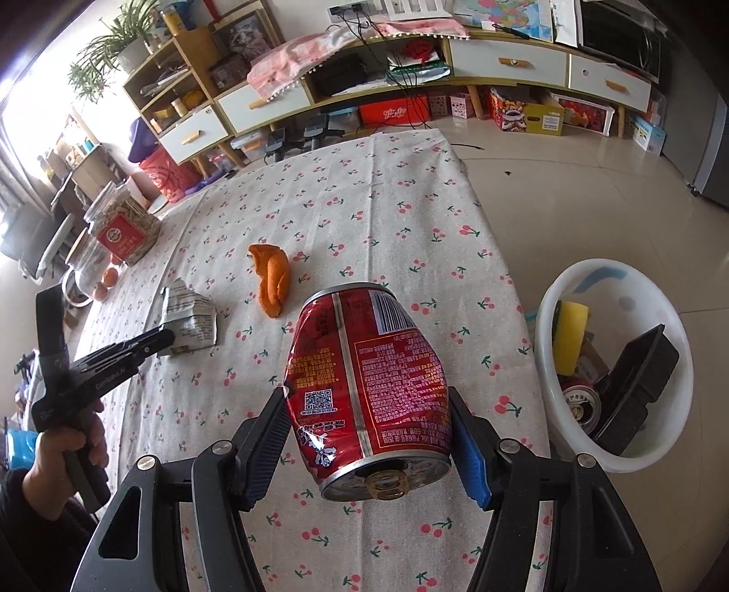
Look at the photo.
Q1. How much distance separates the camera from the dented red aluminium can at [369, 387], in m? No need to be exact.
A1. ~0.09 metres

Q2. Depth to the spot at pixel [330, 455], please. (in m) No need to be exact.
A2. ~0.08 metres

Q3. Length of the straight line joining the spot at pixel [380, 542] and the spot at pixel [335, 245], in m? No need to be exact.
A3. ~0.24 metres

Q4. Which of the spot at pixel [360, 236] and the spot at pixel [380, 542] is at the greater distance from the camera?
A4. the spot at pixel [360, 236]

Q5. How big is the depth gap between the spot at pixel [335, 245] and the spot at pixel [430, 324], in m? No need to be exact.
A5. ~0.06 metres

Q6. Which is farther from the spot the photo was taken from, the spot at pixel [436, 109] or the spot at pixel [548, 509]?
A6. the spot at pixel [436, 109]

